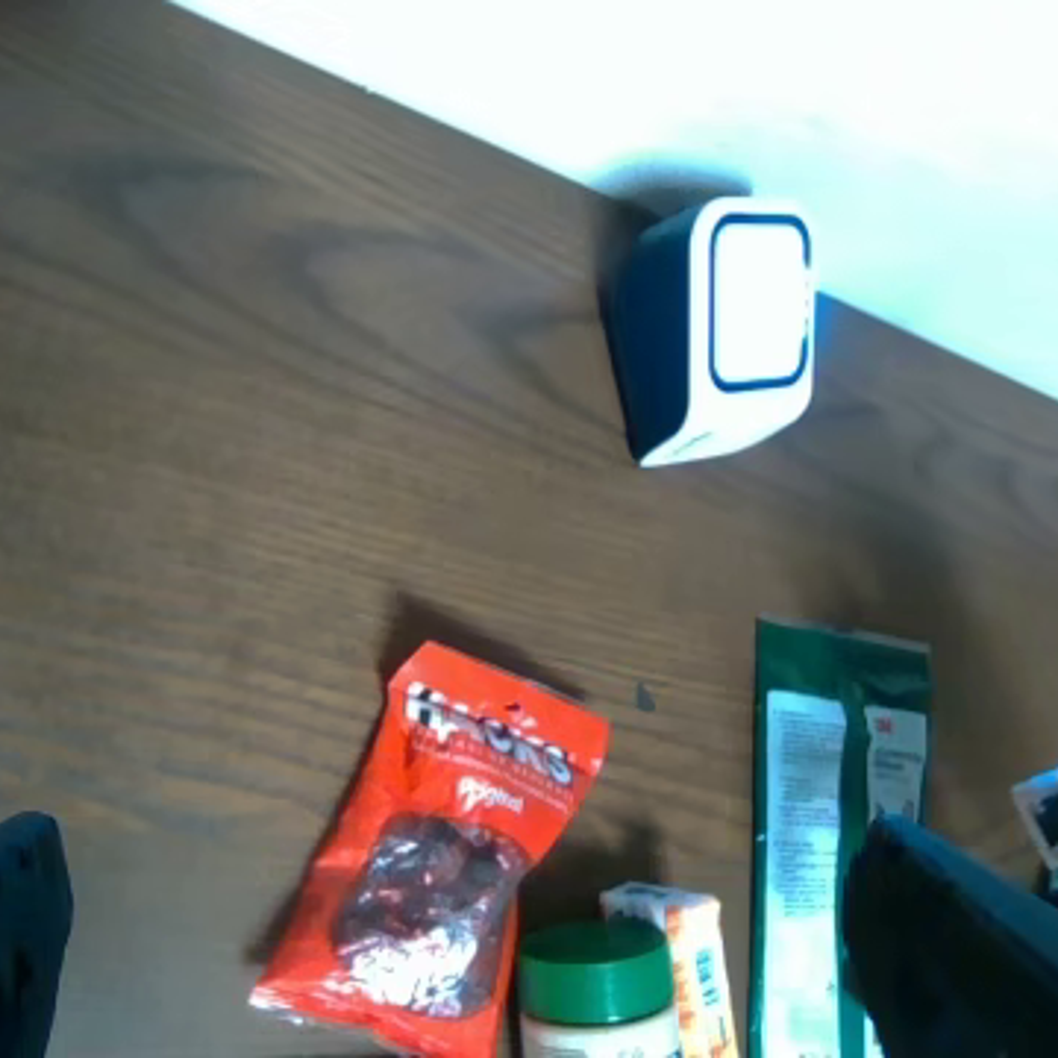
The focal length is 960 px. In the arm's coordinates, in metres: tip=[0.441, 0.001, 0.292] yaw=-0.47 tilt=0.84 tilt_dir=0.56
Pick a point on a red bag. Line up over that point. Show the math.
Red bag: at (389, 968)
Where the gripper would land: (36, 781)
Gap right in the image ~ 0.131 m
Gap up in the image ~ -0.069 m
Image right, in the arm's axes = (cos(yaw), sin(yaw)) = (cos(-0.47), sin(-0.47)) = (0.892, -0.453)
Image up, in the arm's axes = (-sin(yaw), cos(yaw)) = (0.453, 0.892)
Move = gap right * image right + gap up * image up = 0.131 * (0.892, -0.453) + (-0.069) * (0.453, 0.892) = (0.086, -0.121) m
Goal = tip + move = (0.441, 0.001) + (0.086, -0.121) = (0.527, -0.120) m
Distance to move = sqrt(0.086**2 + (-0.121)**2) = 0.148 m
Lined up before the move (within 0.02 m)? 0.148 >= 0.02, so no
